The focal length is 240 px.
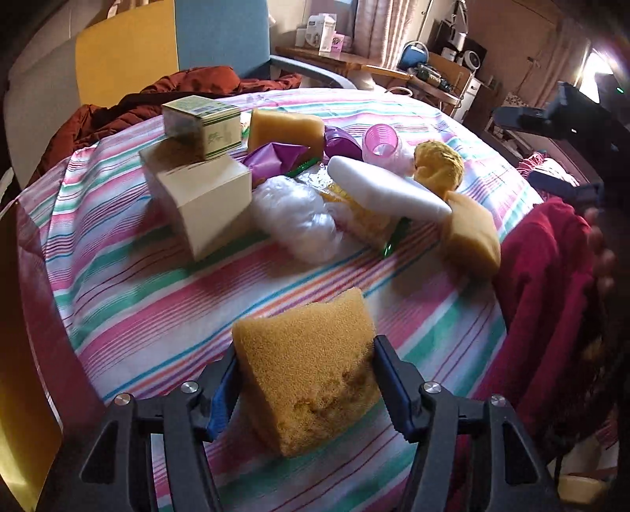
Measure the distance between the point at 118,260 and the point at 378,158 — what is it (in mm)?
227

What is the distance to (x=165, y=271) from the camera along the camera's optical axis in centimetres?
14.4

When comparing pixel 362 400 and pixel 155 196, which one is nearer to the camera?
pixel 362 400

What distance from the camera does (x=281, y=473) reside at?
92 mm

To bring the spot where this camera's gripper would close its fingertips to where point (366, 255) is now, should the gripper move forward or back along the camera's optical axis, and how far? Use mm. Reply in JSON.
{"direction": "forward", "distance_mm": 45}

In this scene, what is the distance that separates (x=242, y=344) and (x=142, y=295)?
0.304 feet

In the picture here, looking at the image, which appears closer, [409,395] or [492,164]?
[409,395]

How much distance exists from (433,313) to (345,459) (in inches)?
4.51

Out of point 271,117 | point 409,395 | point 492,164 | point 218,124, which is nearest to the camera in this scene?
point 409,395

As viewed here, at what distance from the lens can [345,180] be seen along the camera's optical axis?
0.491ft

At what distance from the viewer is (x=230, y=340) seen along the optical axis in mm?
127

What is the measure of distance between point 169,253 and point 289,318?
0.110m

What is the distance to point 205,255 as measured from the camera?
0.502 feet

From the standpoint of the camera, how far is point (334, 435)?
0.095 meters

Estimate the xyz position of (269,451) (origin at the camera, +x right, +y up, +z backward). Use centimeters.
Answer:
(-2.0, -8.9, -9.8)

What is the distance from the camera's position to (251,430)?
0.102 metres

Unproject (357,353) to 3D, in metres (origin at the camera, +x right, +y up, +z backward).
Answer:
(0.022, -0.036, -0.106)

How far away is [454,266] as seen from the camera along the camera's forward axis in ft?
0.610

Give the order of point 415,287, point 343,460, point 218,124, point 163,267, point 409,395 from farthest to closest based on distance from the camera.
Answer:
point 415,287, point 163,267, point 218,124, point 343,460, point 409,395

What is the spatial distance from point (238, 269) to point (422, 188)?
0.162 metres

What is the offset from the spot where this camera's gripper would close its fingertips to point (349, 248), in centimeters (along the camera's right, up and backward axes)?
(2.9, 5.5, -4.7)

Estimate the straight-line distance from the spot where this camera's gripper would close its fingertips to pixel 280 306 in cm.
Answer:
2.7

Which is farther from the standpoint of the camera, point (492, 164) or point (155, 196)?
point (492, 164)

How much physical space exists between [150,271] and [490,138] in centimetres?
287.7

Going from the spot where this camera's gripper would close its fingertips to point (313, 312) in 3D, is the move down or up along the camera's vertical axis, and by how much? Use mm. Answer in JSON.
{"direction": "up", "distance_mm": 18}

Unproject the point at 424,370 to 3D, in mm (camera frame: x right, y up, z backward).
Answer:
(73, -61, -134)

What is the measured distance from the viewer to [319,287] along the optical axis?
0.155m
